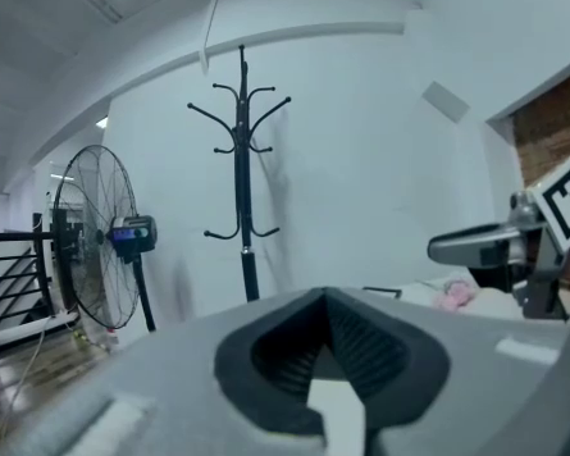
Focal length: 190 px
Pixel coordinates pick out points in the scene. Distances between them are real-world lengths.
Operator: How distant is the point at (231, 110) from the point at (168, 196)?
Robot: 58.0 cm
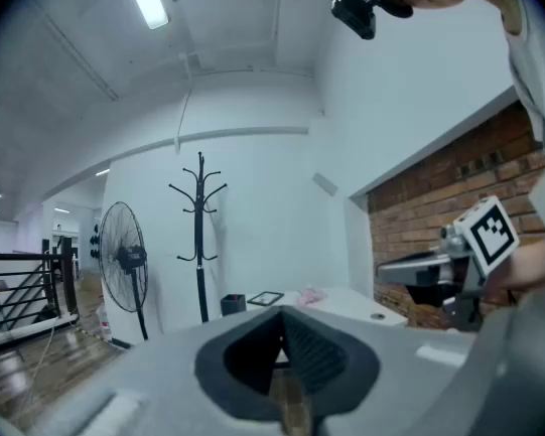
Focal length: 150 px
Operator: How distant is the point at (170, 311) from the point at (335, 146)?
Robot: 194.5 cm
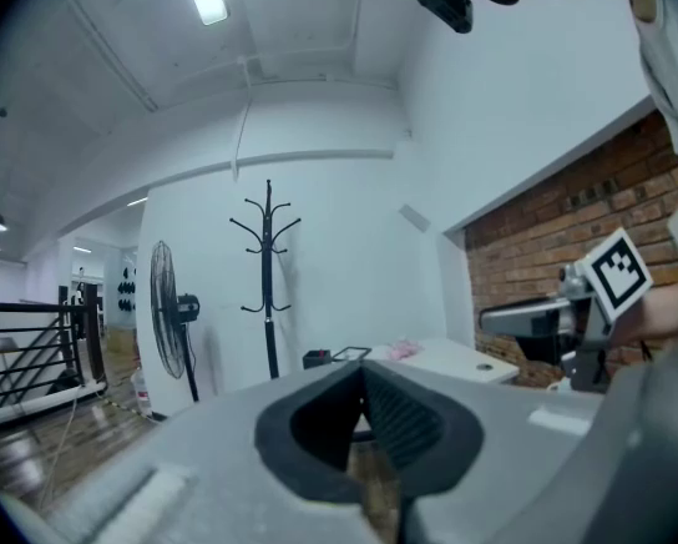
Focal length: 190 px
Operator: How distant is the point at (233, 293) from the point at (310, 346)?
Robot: 61.7 cm
